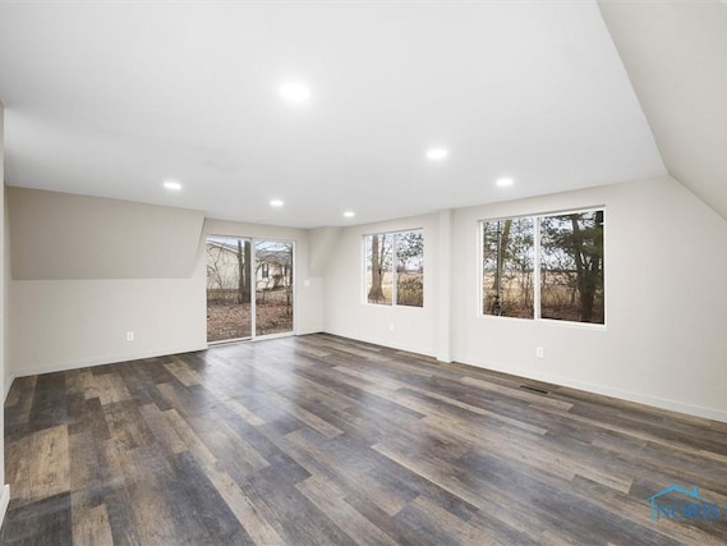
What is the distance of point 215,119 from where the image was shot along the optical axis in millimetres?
2134

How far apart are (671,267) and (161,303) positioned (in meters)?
6.63

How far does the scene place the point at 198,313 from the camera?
18.8 feet

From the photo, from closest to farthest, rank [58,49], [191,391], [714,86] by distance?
1. [714,86]
2. [58,49]
3. [191,391]

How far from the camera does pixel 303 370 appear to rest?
457cm

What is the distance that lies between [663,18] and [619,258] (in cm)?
301

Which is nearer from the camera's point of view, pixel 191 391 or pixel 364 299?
pixel 191 391

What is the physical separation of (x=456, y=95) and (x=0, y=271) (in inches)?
108

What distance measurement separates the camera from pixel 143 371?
15.0 ft

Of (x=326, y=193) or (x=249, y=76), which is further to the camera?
(x=326, y=193)

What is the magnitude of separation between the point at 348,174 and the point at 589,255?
9.52ft

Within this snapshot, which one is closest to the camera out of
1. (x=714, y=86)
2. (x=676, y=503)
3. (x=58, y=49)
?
(x=714, y=86)

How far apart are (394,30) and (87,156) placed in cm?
291

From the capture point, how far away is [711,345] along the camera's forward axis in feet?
9.45

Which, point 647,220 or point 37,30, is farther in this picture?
point 647,220

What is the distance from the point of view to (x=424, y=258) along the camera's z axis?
17.6 ft

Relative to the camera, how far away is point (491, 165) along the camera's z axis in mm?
2908

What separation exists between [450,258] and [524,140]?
2.67m

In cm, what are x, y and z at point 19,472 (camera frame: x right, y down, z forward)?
(-229, 133, 231)

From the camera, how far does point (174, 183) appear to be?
145 inches

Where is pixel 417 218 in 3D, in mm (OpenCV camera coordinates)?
(915, -923, 5516)

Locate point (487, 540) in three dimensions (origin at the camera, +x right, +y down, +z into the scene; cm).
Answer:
(62, 134, 163)

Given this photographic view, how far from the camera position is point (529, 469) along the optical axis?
220 centimetres
